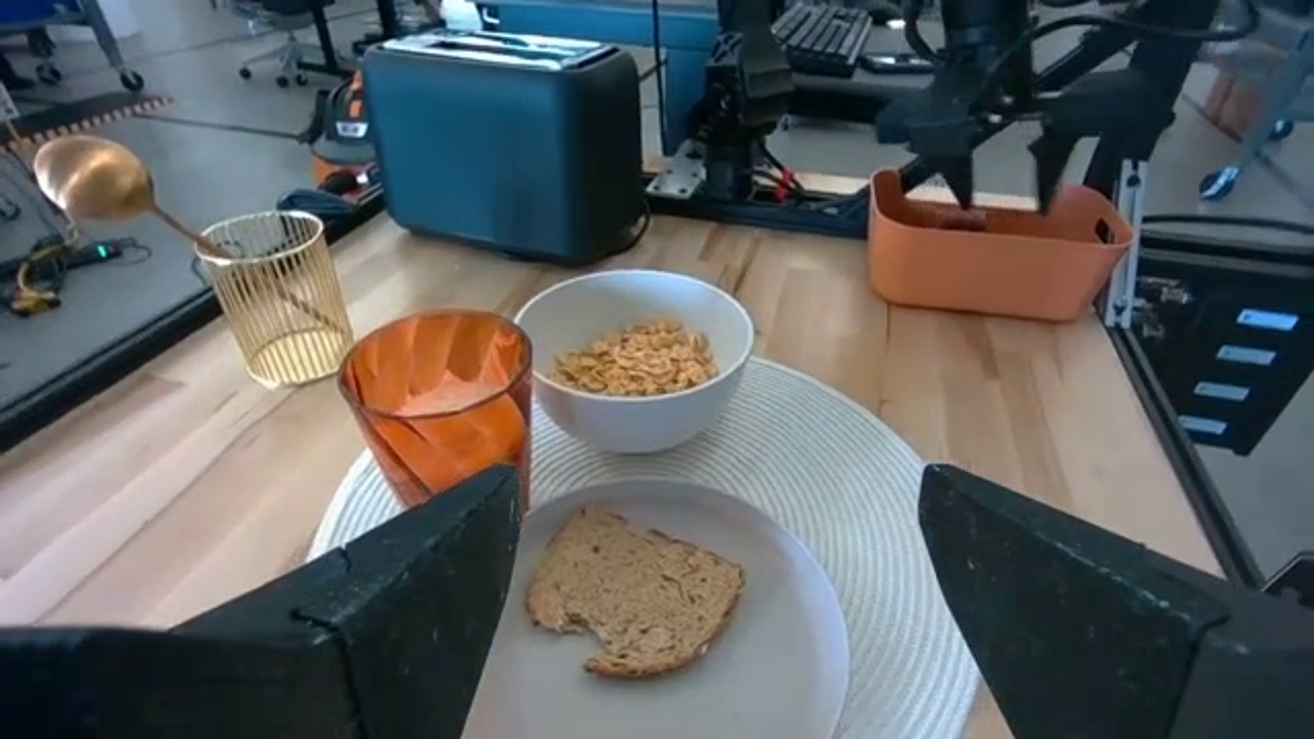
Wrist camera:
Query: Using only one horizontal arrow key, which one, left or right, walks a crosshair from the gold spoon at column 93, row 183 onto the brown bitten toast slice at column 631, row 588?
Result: Right
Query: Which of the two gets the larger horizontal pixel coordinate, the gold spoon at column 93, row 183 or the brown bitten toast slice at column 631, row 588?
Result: The brown bitten toast slice
